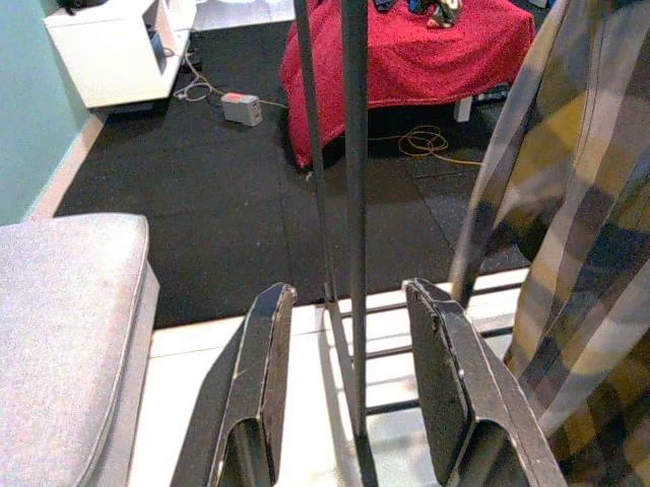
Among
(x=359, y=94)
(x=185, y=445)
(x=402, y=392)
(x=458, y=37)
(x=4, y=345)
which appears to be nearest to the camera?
(x=185, y=445)

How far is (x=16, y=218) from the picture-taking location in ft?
4.067

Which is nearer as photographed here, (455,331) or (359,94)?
(455,331)

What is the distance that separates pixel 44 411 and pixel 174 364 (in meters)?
0.417

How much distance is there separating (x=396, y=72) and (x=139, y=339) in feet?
3.400

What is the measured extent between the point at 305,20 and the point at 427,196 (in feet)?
2.953

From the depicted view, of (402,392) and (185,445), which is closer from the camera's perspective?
(185,445)

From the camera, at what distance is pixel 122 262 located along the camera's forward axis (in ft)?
2.410

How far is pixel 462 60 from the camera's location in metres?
1.283

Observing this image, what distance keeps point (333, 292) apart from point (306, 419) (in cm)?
26.1

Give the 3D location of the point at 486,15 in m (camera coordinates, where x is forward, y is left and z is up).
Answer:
(1.269, -0.474, 0.708)

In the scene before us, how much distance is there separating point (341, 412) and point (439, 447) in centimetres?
82.1

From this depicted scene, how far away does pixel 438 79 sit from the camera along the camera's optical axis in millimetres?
1298

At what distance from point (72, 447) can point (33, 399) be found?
87mm

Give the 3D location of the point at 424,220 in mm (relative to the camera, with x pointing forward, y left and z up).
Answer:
(1280, -282, 78)

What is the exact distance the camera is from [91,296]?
66.4 centimetres

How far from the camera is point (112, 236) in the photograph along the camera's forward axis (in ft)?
2.535

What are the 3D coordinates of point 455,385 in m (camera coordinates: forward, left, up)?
(0.075, -0.022, -0.025)

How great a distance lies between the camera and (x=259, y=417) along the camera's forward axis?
0.223ft

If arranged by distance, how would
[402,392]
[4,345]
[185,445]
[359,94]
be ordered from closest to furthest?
[185,445] → [359,94] → [4,345] → [402,392]

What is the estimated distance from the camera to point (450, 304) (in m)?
0.092

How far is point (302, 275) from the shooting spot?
113.6cm

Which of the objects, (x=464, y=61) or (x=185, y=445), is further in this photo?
(x=464, y=61)
